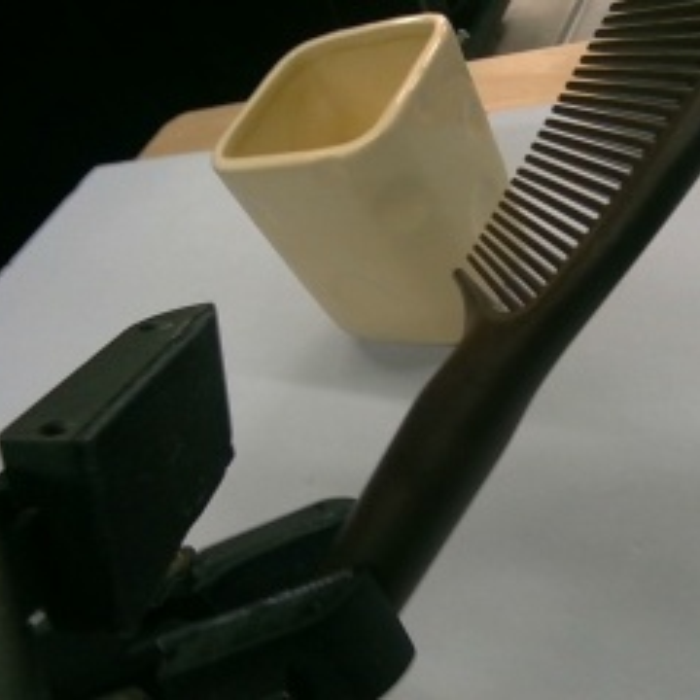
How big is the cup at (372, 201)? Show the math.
True size: about 13.4 cm
Edges: (312, 42), (426, 342)
Apparent size = sqrt((426 - 312)^2 + (342 - 42)^2) = 321 px
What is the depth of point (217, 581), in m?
0.131
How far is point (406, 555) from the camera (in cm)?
11.4
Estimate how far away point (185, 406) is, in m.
0.088
